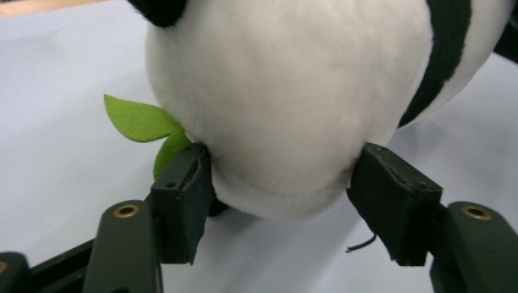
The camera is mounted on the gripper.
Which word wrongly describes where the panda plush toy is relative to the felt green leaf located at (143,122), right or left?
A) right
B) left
B

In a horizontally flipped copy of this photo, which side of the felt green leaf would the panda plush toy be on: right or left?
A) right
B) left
B

